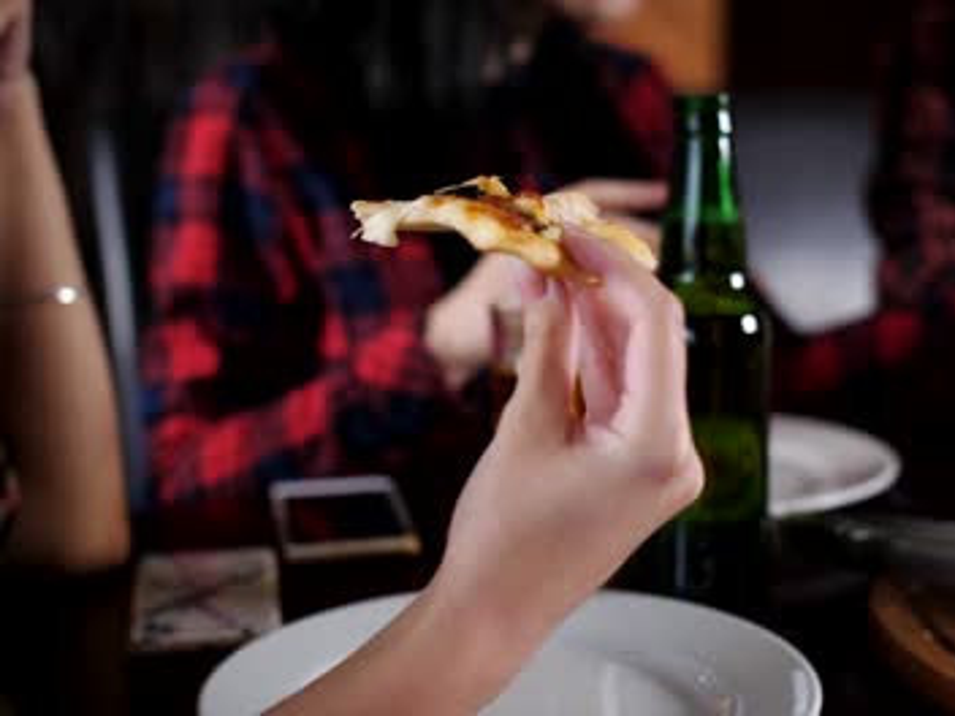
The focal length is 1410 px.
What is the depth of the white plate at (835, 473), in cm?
101.7
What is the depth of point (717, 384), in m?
0.763
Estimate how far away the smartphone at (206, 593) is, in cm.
76.7
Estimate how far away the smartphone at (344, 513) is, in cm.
92.2
